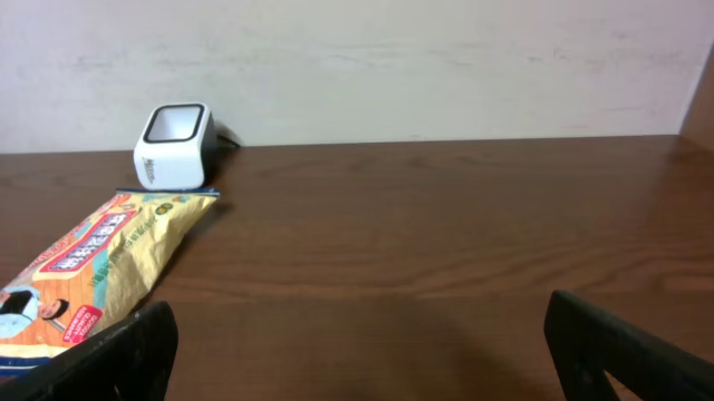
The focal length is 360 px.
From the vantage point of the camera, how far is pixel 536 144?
587 millimetres

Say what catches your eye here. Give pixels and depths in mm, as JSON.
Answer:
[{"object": "pale wall", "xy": [446, 56], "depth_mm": 545}]

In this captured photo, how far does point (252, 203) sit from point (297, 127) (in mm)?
191

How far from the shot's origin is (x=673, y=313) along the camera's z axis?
291 mm

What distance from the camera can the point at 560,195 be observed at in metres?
0.451

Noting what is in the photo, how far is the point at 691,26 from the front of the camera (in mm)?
523

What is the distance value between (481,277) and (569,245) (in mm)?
112

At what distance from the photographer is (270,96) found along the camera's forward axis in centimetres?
57.5

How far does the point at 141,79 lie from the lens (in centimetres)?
56.1

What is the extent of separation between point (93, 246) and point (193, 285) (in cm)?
9.3

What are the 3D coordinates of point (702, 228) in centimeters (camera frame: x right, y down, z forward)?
(37.4, 3.2, 38.5)

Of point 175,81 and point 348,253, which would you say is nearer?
point 348,253

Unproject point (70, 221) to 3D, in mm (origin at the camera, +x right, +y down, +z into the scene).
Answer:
(-347, 27, 440)

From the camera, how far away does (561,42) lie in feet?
1.755

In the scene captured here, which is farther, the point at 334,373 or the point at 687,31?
the point at 687,31

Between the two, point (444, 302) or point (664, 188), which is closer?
point (444, 302)

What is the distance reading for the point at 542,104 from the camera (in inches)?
22.88

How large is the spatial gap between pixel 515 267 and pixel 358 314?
0.159 m
